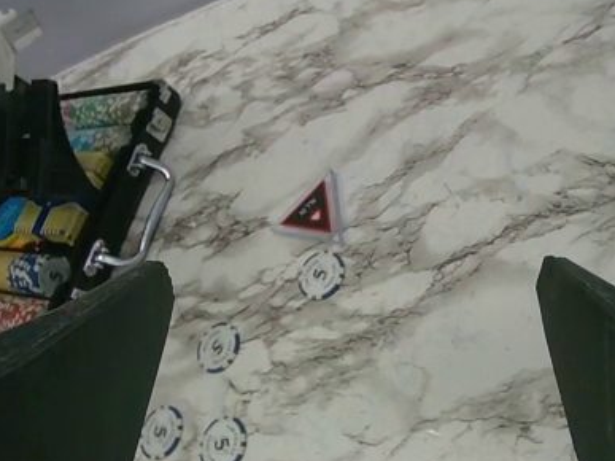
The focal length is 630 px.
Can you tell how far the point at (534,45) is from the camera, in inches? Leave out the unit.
18.7
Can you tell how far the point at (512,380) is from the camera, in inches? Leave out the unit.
14.8
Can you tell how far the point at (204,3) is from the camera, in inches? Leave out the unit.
30.1
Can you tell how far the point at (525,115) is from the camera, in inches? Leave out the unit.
17.8
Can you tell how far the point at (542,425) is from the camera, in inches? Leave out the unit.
14.0
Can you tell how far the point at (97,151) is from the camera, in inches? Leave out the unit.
25.7
